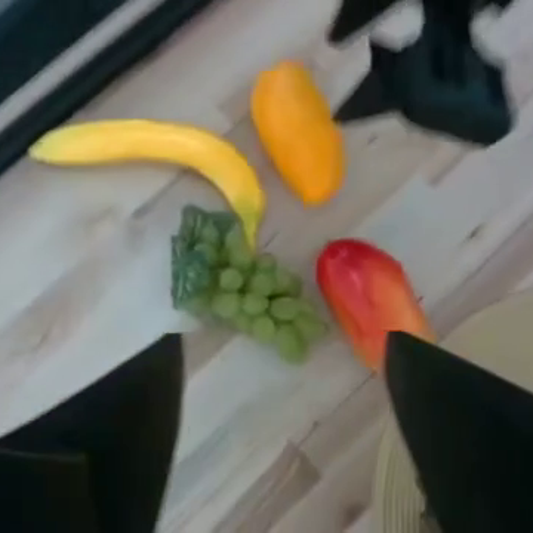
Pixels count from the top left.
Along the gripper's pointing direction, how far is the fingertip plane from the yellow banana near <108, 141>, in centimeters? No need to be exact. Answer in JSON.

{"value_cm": 29}

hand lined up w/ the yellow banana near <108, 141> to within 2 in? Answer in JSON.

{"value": false}

